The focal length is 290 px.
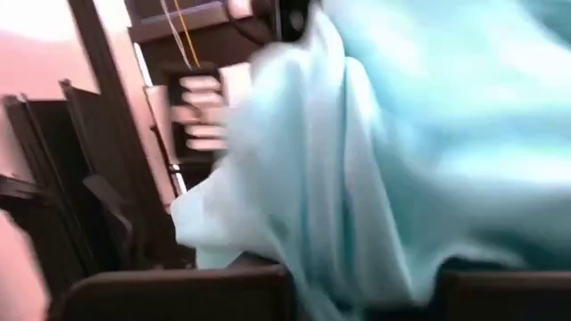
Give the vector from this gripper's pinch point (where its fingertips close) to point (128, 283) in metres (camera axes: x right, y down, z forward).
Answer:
(-0.030, -0.004, -0.075)

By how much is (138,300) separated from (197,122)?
0.544ft

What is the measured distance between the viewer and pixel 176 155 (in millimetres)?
186

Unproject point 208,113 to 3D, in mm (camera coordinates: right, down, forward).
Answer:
(-53, -31, 191)

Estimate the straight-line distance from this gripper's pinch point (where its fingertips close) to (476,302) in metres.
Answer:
0.074

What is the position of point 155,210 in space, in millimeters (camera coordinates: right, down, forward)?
(-254, 95, 550)

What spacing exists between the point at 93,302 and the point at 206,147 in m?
0.163

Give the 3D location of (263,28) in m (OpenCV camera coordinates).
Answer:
(-0.023, -0.122, 0.263)

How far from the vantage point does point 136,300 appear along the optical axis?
35mm

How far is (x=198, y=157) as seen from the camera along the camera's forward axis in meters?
0.192

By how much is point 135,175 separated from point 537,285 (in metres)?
0.581

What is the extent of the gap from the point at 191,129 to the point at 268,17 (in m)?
0.132

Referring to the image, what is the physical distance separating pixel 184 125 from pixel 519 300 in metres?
0.185

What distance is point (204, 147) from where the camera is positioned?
0.193m

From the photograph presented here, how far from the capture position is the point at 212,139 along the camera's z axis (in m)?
0.193

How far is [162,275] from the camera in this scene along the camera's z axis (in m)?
0.035

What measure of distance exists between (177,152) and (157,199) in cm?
41.3

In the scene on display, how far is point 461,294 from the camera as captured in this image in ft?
0.117

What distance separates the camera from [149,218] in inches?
21.60

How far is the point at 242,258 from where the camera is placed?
6.3 centimetres
